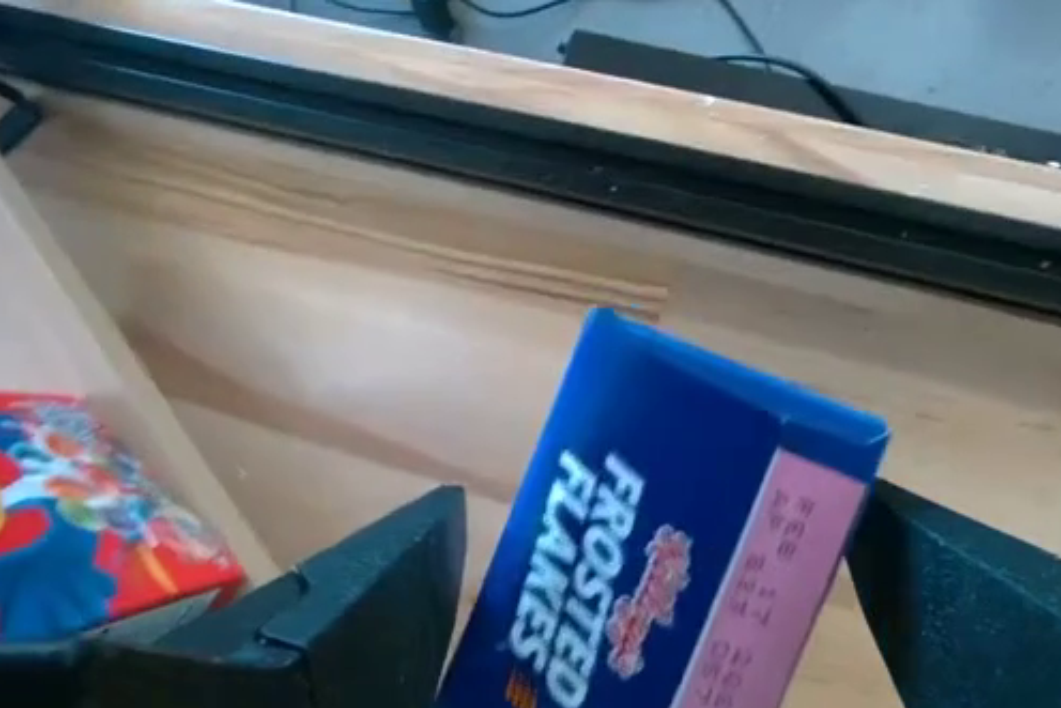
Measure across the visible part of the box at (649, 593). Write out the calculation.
True size ≈ 4.1 cm
Opposite edges: (503, 535), (799, 653)
Size in the image = sqrt((799 - 503)^2 + (653 - 535)^2) = 319 px
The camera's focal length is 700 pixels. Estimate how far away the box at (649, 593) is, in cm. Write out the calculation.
Depth = focal length * true size / size in the image = 700 * 4.1 / 319 = 9.0 cm
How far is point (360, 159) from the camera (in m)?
0.237
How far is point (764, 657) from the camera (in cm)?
8.8
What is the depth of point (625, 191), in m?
0.212
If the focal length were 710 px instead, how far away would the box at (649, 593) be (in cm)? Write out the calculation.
Depth = focal length * true size / size in the image = 710 * 4.1 / 319 = 9.1 cm
